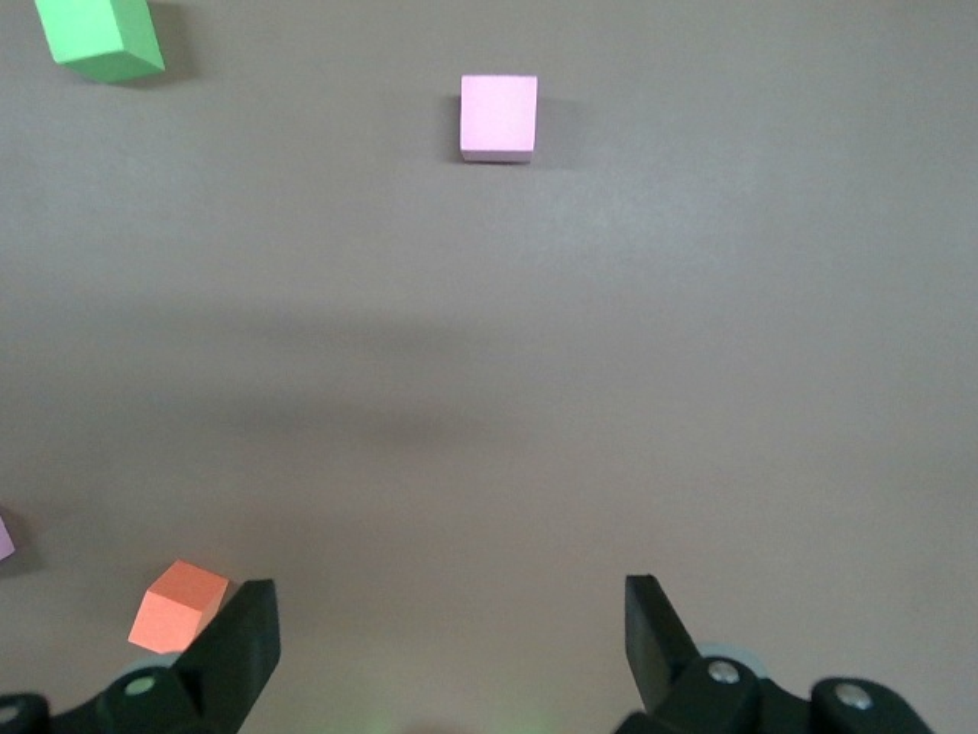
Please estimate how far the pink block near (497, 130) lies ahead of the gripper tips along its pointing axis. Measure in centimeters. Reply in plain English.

Ignoring sideways offset, the pink block near (497, 130) is ahead of the fingertips along the gripper's axis by 35.3 centimeters.

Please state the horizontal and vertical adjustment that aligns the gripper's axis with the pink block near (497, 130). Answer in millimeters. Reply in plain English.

The in-plane displacement from the gripper axis to the pink block near (497, 130) amounts to 18 millimeters to the right and 218 millimeters up.

